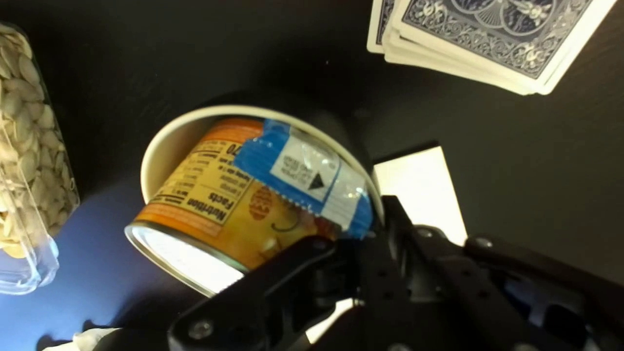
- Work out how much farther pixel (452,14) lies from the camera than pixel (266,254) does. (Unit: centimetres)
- 5.7 cm
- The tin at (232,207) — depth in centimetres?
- 12.8 cm
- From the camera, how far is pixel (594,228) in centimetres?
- 24.2 cm
